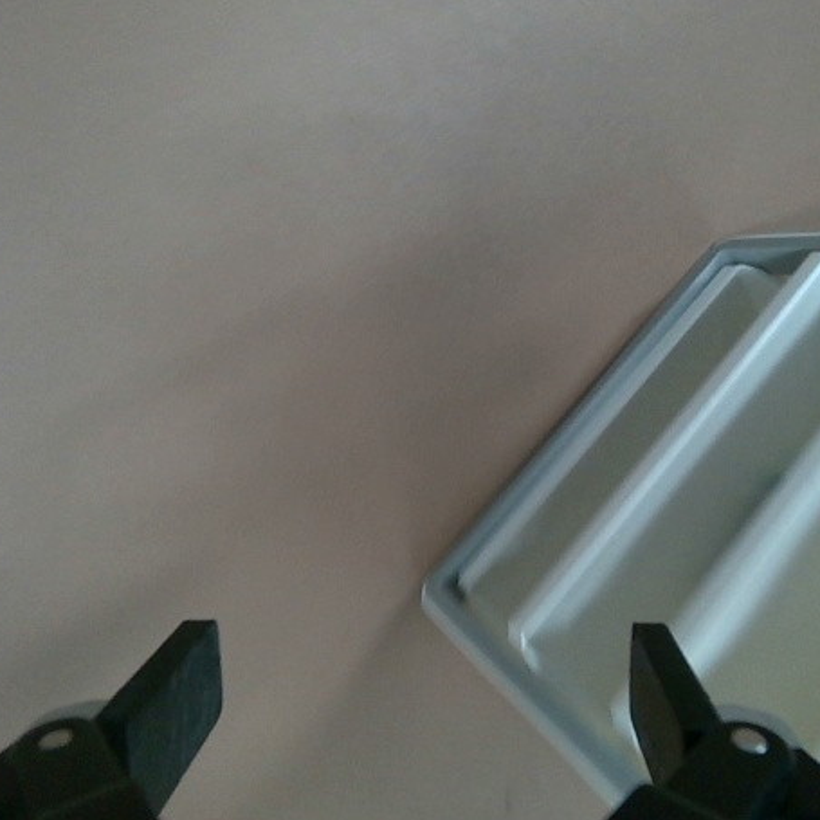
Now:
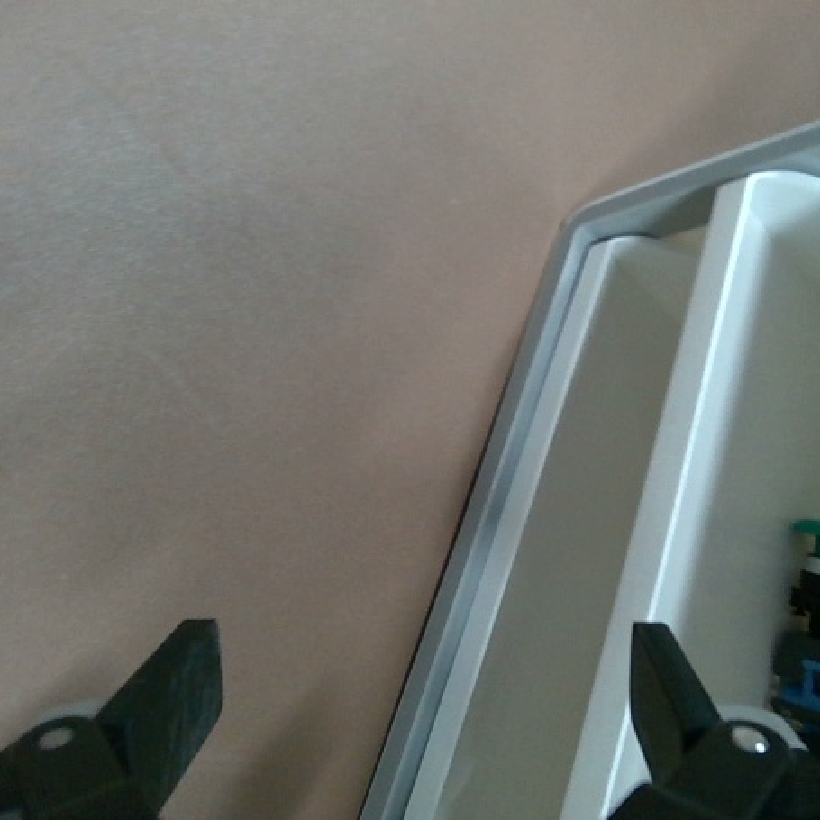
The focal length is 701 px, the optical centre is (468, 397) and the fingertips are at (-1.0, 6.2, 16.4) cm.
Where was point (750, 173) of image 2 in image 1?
out of view
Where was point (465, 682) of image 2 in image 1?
[543, 493]
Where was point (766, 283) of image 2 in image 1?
[818, 322]
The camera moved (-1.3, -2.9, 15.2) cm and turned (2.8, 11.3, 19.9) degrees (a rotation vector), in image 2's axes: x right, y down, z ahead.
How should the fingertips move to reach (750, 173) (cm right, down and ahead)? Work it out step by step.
Same point in image 1: out of view, so can't triangulate
Depth ≈ 23.7 cm
Right of the camera = (x − centre x) × depth ÷ focal length = (750 − 468) × 23.7 ÷ 701 = 9.5 cm
Down from the camera = (y − centre y) × depth ÷ focal length = (173 − 397) × 23.7 ÷ 701 = -7.6 cm
From the fingertips = (right, down, depth) − fingertips = (9.5, -7.6, 23.7) − (-1.0, 6.2, 16.4) = (10.5, -13.8, 7.3) cm
Between the fingers? no
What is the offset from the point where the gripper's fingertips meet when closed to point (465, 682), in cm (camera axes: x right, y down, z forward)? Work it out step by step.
Same point in image 1: (543, 493)
Lens distortion: small
Corrected for the turn = (543, 493) rotated by (-2.8, -11.3, -19.9) degrees = (441, 519)
Disparity in y = 519 − 682 = -163 px
Pixels from centre = 519 − 397 = 122 px
Depth = (focal length × move down − pixels from centre × move ahead) ÷ disparity = (701 × (-2.9) − 122 × 15.2) ÷ (-163) = (-2032.9 − 1854.4) ÷ (-163) = -3887.3 ÷ (-163) = 23.8 cm
Right of the camera = (x − centre x) × depth ÷ focal length = (465 − 468) × 23.8 ÷ 701 = -0.1 cm
Down from the camera = (y − centre y) × depth ÷ focal length = (682 − 397) × 23.8 ÷ 701 = 9.7 cm
From the fingertips = (right, down, depth) − fingertips = (-0.1, 9.7, 23.8) − (-1.0, 6.2, 16.4) = (0.9, 3.5, 7.4) cm
Between the fingers? no
